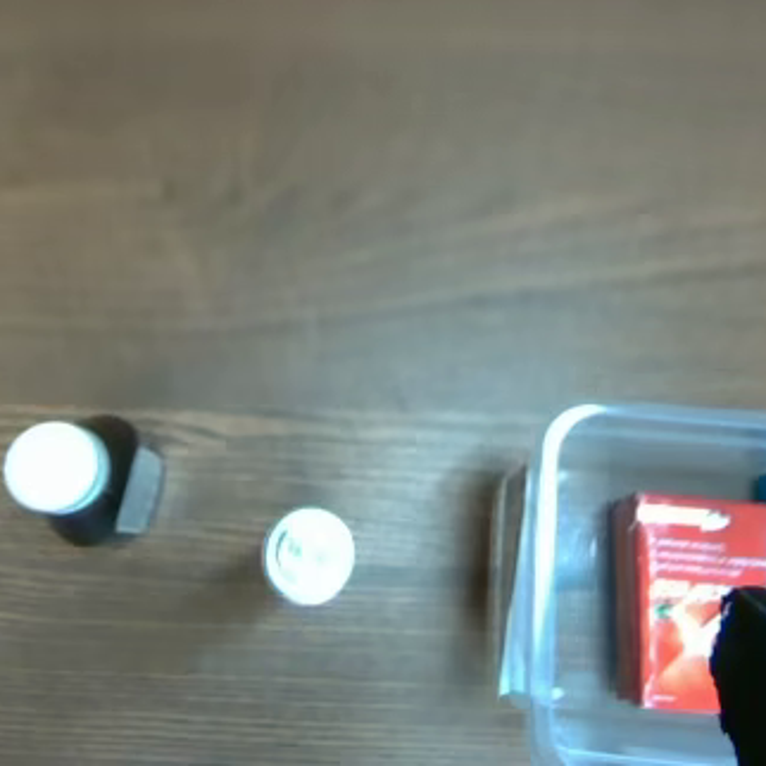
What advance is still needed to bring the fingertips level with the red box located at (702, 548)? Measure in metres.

Something like 0.189 metres.

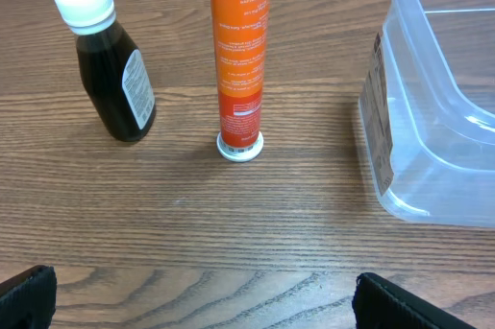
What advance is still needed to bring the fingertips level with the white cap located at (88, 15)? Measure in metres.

Something like 0.118 metres.

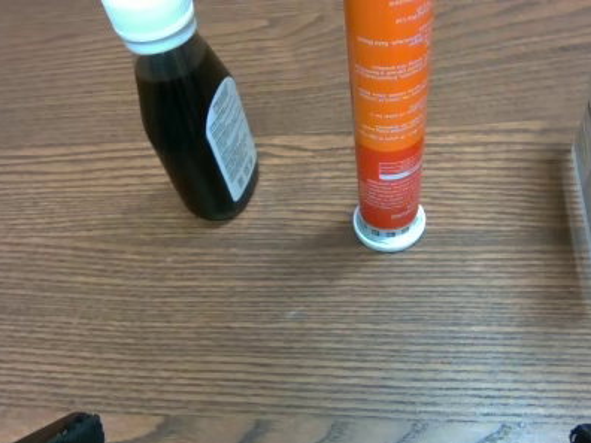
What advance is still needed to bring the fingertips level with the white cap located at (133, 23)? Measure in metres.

Something like 0.117 metres.

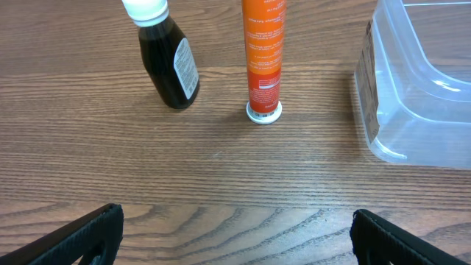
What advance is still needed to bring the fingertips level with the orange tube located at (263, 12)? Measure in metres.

Something like 0.083 metres.

